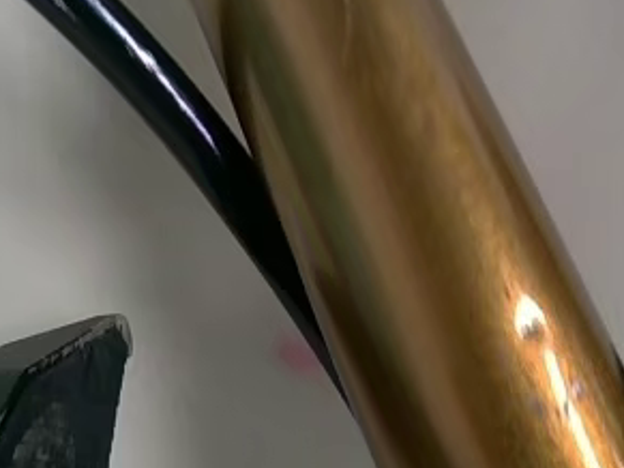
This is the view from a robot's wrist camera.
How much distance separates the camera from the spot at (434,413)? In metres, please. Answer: 0.081
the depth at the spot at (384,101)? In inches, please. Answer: 3.4
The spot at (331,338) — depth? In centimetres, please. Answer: 8.6
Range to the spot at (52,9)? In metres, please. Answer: 0.092
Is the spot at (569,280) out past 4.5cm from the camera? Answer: yes
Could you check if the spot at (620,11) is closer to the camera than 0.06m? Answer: no
